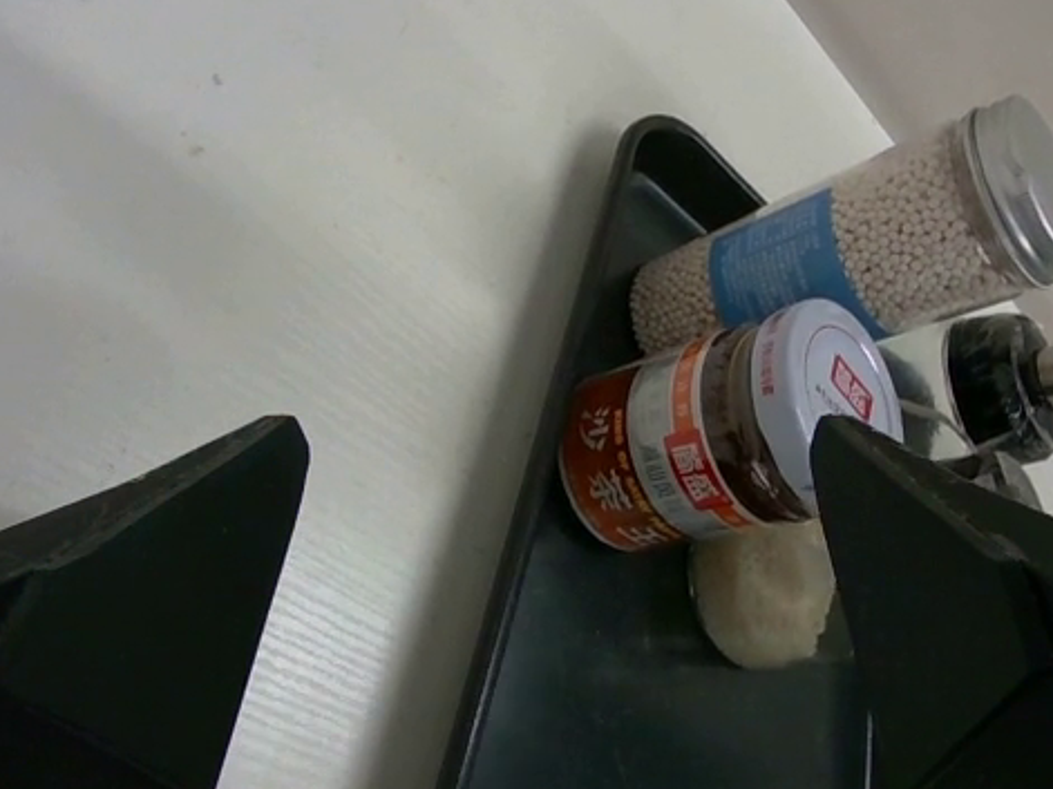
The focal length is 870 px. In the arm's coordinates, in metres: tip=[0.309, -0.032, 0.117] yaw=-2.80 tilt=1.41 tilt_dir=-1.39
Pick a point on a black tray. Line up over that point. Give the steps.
Black tray: pixel (606, 740)
Where the gripper would land: (268, 539)
Error right in the image ≈ 0.120 m
Error up in the image ≈ -0.043 m
Image right, in the arm's axes = (cos(yaw), sin(yaw)) = (cos(-2.80), sin(-2.80)) = (-0.942, -0.335)
Image up, in the arm's axes = (-sin(yaw), cos(yaw)) = (0.335, -0.942)
Move = error right × image right + error up × image up = 0.120 × (-0.942, -0.335) + (-0.043) × (0.335, -0.942) = (-0.127, 0.000) m
New position = tip + move = (0.309, -0.032) + (-0.127, 0.000) = (0.182, -0.032) m
Length of the move = √((-0.127)² + 0.000²) = 0.127 m
Lined up to begin with (within 0.02 m)? 0.127 ≥ 0.02, so no
